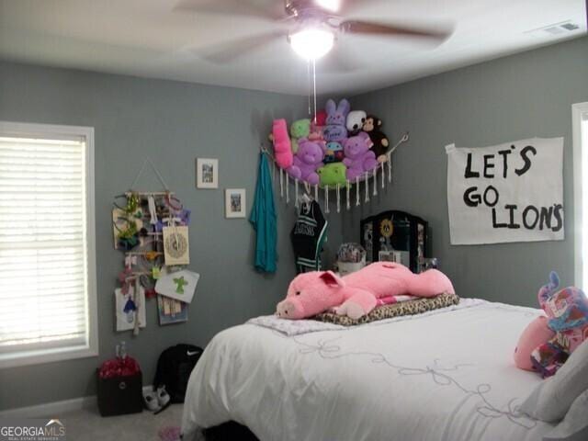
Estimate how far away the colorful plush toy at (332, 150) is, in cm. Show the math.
Opposite edges: (333, 140), (333, 162)
Physical size across the line of sight ≈ 17.8 cm
Size in the image = 162 - 140 = 22 px
Focal length ≈ 560 px
Depth = focal length × physical size / size in the image = 560 × 17.8 / 22 = 453.1 cm
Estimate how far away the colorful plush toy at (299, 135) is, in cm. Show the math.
Opposite edges: (295, 120), (295, 152)
Physical size across the line of sight ≈ 25.9 cm
Size in the image = 152 - 120 = 32 px
Depth = focal length × physical size / size in the image = 560 × 25.9 / 32 = 453.2 cm
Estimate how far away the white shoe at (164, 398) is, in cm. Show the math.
Opposite edges: (159, 386), (166, 405)
Physical size across the line of sight ≈ 13.9 cm
Size in the image = √((166 - 159)² + (405 - 386)²) = 20 px
Depth = focal length × physical size / size in the image = 560 × 13.9 / 20 = 389.2 cm
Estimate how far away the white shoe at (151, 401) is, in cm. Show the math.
Opposite edges: (148, 392), (155, 412)
Physical size across the line of sight ≈ 14.7 cm
Size in the image = √((155 - 148)² + (412 - 392)²) = 21 px
Depth = focal length × physical size / size in the image = 560 × 14.7 / 21 = 392.0 cm
